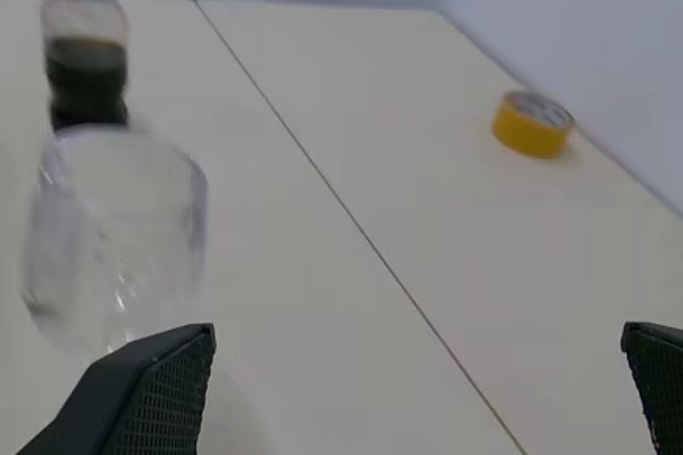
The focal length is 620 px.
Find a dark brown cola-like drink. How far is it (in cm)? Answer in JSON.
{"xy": [86, 66], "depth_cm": 43.0}
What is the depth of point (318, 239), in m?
0.466
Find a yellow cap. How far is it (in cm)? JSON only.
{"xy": [532, 123], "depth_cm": 63.7}
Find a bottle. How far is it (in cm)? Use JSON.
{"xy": [86, 27], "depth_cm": 42.0}
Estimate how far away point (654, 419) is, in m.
0.095
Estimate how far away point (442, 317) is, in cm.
43.9
